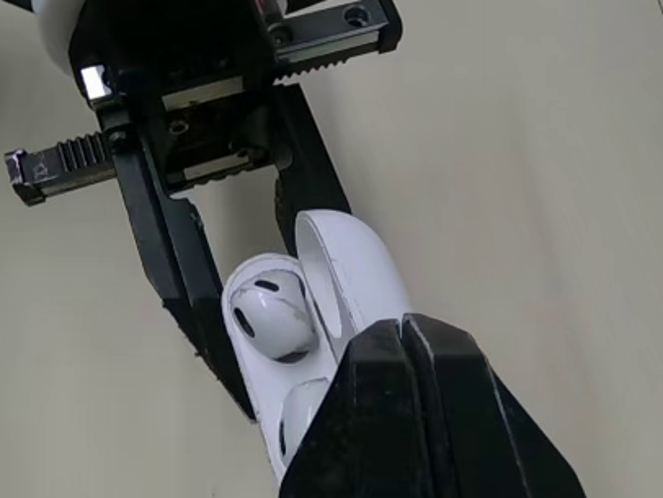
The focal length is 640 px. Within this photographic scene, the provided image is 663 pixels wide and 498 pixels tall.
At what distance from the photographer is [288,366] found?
122mm

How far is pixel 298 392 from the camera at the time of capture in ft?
0.379

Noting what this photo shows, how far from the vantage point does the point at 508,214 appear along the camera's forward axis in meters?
0.280

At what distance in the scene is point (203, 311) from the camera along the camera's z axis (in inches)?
5.38

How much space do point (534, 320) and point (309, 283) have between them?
0.529 ft

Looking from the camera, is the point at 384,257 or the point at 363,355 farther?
the point at 384,257

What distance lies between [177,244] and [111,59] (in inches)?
1.71

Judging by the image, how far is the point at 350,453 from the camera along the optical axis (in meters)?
0.063

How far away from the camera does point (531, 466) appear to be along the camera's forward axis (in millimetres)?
63

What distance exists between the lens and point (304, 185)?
0.151 metres

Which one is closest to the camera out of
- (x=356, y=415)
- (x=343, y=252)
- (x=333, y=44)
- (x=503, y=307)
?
(x=356, y=415)

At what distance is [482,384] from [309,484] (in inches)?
0.88

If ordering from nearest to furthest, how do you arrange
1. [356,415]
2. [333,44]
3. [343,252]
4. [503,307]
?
[356,415] < [343,252] < [333,44] < [503,307]

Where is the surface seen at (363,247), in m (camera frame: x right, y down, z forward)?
(0.006, 0.000, 0.117)

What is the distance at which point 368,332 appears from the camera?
0.087 metres

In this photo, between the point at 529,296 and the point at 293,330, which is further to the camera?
the point at 529,296

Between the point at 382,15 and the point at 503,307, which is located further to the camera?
the point at 503,307

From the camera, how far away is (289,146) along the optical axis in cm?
15.6

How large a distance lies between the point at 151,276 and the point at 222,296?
0.020 metres

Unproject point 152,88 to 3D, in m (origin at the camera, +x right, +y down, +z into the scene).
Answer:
(-0.040, -0.036, 0.146)

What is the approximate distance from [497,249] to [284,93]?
14.5cm

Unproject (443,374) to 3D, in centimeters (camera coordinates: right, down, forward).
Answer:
(1.3, 1.4, 7.1)

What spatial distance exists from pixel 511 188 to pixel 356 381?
0.232 meters
